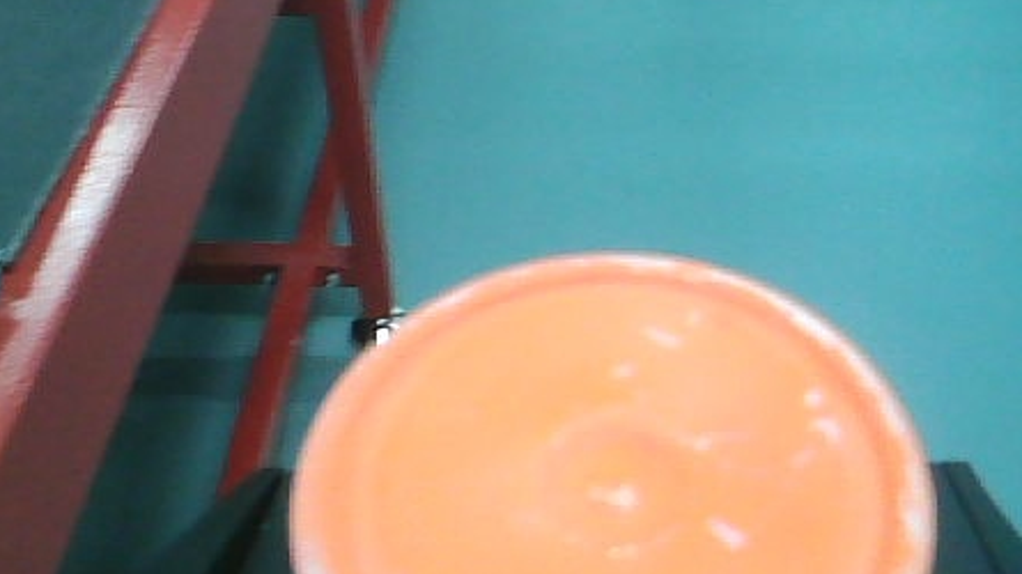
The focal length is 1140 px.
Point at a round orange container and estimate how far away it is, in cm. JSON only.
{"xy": [609, 499], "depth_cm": 9.6}
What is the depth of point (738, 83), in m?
1.935
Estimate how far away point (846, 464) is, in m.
0.097
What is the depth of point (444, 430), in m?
0.101
